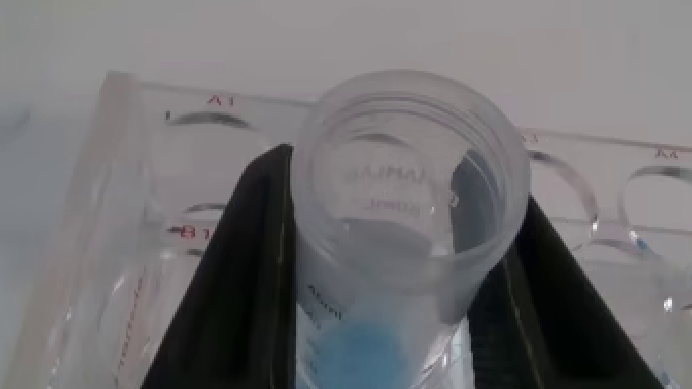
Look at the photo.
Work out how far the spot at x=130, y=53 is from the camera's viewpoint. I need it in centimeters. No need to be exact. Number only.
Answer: 26
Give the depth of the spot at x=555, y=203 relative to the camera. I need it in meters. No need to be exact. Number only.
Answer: 0.15
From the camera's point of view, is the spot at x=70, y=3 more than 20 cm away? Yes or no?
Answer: Yes
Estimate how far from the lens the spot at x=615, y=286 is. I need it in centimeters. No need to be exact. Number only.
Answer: 15
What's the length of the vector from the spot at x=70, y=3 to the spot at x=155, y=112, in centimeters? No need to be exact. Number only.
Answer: 15
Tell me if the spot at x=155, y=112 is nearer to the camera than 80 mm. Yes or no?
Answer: No
